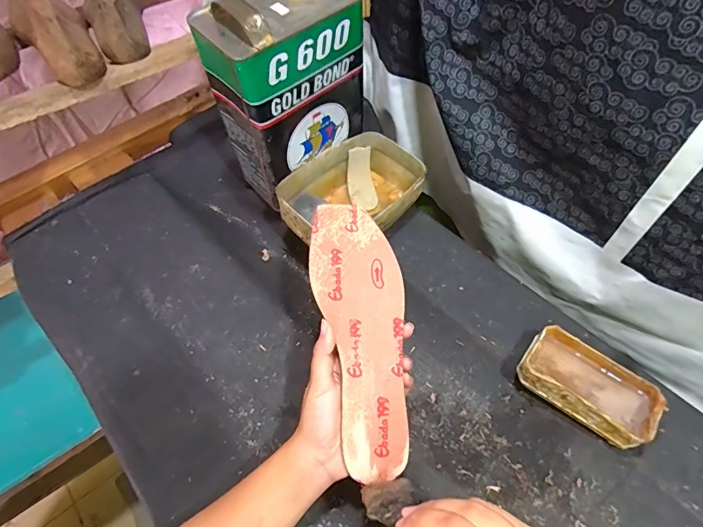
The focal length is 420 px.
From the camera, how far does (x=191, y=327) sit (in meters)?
0.506

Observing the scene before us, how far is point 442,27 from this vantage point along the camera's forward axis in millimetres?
600

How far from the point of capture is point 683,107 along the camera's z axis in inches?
17.36

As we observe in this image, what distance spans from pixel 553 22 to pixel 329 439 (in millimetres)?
514

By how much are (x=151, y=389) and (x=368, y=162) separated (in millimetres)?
399

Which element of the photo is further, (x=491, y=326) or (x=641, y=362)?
(x=641, y=362)

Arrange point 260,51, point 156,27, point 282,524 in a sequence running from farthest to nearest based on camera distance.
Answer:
point 156,27, point 260,51, point 282,524

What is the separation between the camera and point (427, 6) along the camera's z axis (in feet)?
1.902

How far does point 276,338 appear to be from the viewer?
19.43 inches

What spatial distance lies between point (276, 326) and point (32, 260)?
1.149ft

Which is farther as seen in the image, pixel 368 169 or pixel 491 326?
pixel 368 169

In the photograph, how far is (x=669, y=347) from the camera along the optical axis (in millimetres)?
660

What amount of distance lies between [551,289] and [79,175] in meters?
0.781

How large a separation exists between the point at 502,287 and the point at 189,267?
39.6 cm

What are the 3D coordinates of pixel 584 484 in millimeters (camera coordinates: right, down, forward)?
(233, 222, 425)

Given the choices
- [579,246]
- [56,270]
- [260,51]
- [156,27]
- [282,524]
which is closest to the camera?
[282,524]

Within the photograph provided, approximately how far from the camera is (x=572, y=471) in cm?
43.1

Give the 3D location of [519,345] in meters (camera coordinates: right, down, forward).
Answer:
(0.191, 0.093, 0.482)

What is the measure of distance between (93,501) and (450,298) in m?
1.193

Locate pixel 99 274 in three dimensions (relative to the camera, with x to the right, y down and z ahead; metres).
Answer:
(-0.324, 0.014, 0.545)

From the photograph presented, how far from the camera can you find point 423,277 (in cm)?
53.8

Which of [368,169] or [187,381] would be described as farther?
[368,169]

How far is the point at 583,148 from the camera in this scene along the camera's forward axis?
0.546 m
